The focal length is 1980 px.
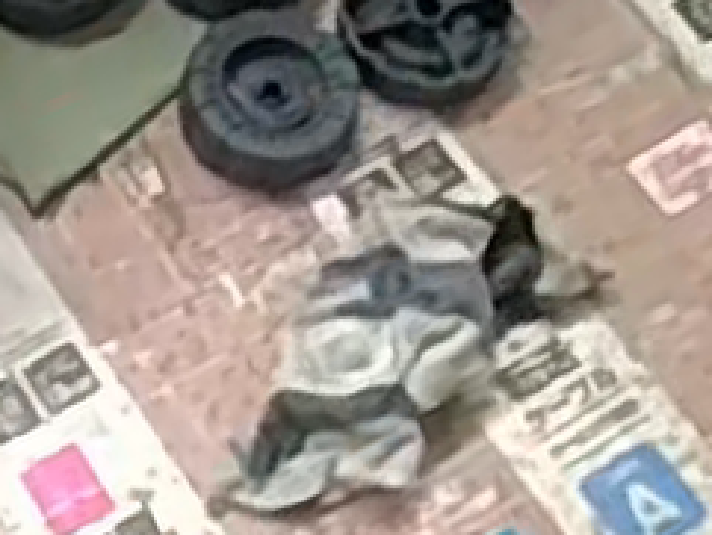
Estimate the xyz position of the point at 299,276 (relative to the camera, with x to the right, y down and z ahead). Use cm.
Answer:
(-1.2, 0.2, 42.7)

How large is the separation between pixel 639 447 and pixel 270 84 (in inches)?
4.32

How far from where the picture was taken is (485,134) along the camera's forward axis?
0.450 m

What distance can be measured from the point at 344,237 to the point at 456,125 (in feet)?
0.128

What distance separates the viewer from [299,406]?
0.402 meters

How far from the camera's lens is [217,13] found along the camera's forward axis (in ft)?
1.458

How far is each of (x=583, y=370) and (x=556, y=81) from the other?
72mm

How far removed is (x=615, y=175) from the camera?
0.450 m

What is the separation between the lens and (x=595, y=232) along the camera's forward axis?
44.5cm

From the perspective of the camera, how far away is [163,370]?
41.5 centimetres

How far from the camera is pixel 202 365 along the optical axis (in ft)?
1.364

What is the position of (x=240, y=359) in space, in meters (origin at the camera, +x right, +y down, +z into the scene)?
(-0.024, 0.019, 0.417)

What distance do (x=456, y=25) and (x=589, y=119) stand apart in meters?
0.036

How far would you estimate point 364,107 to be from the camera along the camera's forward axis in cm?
45.2

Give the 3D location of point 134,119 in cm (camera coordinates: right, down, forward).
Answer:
(-4.9, -3.3, 43.6)

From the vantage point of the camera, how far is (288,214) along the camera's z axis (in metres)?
0.435
